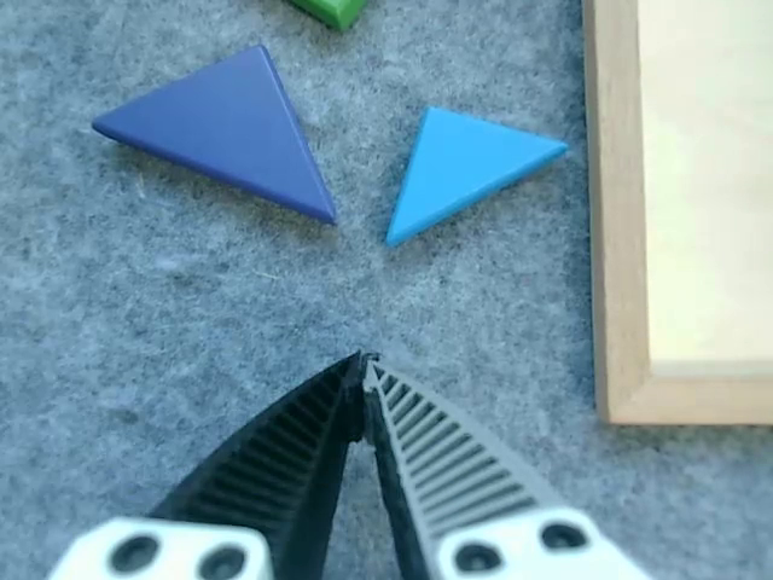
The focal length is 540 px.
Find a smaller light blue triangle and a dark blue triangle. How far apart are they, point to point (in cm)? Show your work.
Smaller light blue triangle: at (465, 157), depth ~ 12.6 cm
Dark blue triangle: at (224, 121), depth ~ 13.0 cm
Offset across the image ~ 5.8 cm
Depth offset = 13.0 - 12.6 = 0.4 cm
Distance = sqrt(offset across the image**2 + depth offset**2) = sqrt(5.8**2 + 0.4**2) = 5.8 cm
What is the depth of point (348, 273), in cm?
13.5
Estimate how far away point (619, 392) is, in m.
0.12
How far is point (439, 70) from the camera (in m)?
0.14
